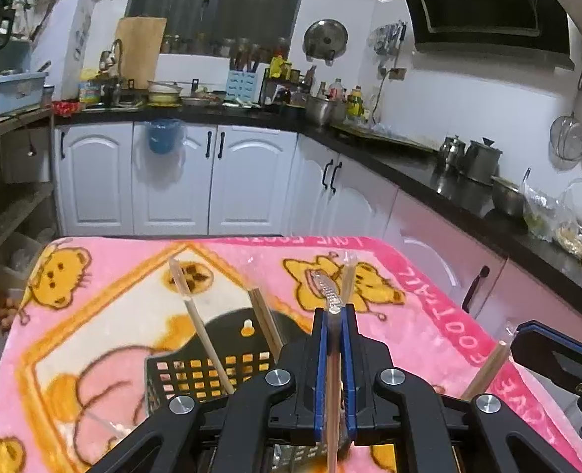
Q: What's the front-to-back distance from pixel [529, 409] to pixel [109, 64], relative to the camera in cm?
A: 88
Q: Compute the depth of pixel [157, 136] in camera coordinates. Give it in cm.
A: 122
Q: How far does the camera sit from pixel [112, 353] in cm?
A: 33
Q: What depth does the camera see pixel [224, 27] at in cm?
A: 164
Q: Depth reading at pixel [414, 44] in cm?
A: 131
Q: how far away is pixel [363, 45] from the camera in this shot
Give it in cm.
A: 181
